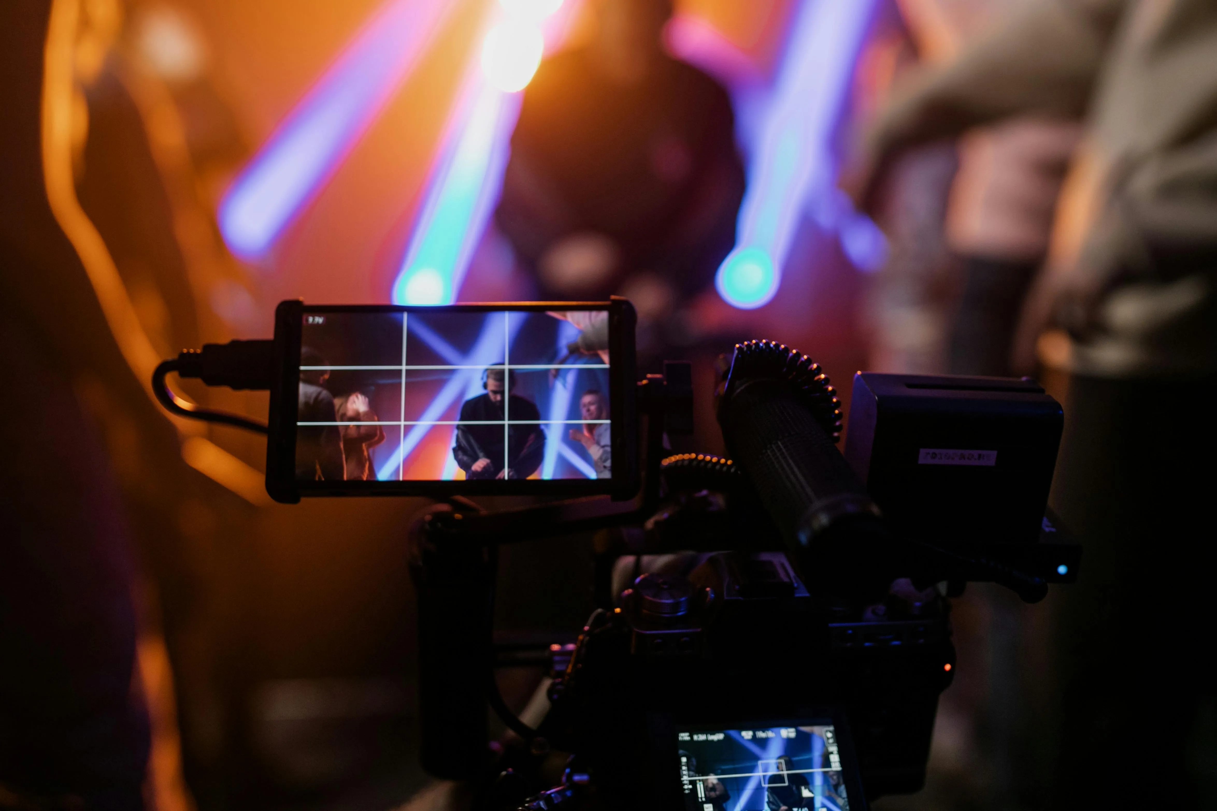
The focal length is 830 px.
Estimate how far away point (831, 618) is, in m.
0.298
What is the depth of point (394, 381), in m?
0.323
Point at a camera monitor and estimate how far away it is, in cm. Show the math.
Location: (454, 399)
Opposite edges: (272, 406), (633, 392)
Apparent size = √((633 − 272)² + (406 − 392)²) = 361 px
Real size ≈ 14.0 cm
Distance = focal length × real size / apparent size = 830 × 14.0 / 361 = 32.2 cm
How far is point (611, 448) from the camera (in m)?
0.314
